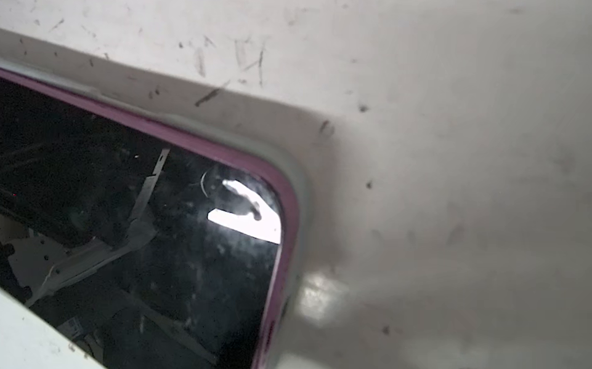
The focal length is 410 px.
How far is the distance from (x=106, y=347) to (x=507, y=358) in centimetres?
9.8

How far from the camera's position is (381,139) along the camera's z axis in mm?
94

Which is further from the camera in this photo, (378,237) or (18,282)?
(18,282)

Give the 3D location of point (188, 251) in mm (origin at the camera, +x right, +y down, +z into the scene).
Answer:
(-26, 15, 95)

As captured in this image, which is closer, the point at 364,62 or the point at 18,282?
the point at 364,62

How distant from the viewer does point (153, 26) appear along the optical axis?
104 mm

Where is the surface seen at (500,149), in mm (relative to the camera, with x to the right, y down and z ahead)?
(39, -7, 88)

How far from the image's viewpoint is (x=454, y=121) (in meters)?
0.089

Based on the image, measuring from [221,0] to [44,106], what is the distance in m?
0.055

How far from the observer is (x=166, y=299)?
0.100 m

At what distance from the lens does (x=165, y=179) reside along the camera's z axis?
93 millimetres

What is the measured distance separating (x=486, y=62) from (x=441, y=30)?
0.033 ft

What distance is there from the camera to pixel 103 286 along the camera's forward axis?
0.107 metres

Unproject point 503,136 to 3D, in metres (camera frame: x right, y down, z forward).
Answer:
(0.040, -0.009, 0.087)

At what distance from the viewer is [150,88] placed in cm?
10.8

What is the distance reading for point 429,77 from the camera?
88 millimetres

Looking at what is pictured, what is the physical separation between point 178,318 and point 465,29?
8.7cm

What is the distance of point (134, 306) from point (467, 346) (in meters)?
0.079

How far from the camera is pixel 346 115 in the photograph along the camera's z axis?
0.311 ft

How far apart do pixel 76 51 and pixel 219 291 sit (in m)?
0.078

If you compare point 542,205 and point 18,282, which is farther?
point 18,282
